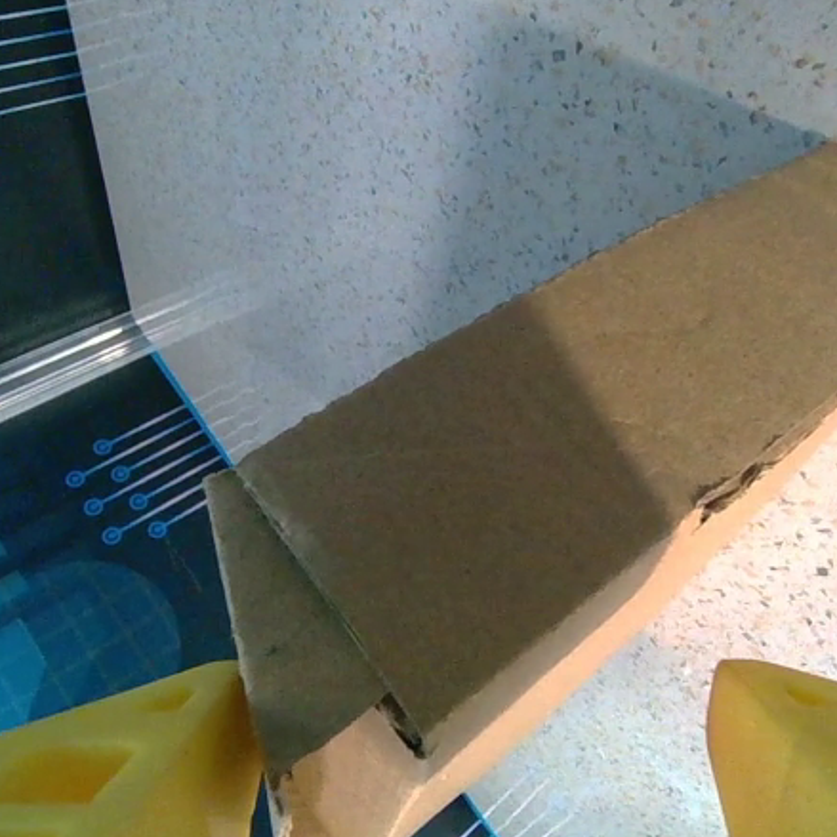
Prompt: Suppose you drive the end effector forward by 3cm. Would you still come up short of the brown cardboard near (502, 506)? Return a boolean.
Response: False

